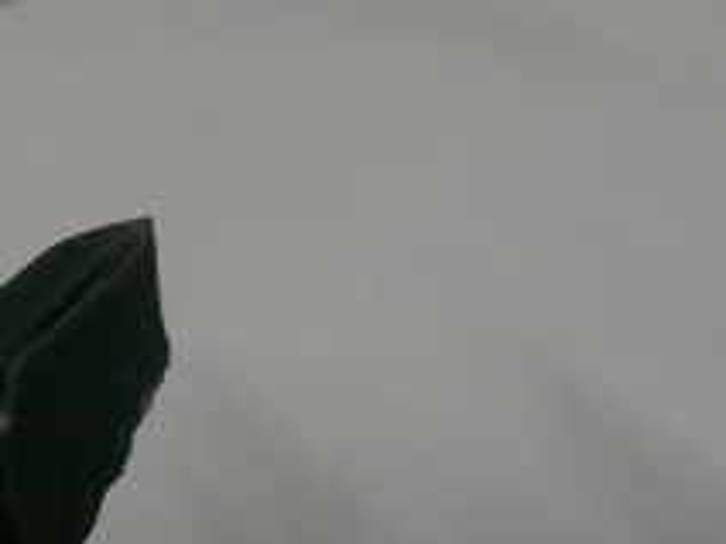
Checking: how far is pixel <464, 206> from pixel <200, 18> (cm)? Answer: about 17.2 cm
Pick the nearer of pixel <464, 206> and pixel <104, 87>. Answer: pixel <464, 206>
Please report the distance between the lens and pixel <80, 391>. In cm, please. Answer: about 7.5 cm
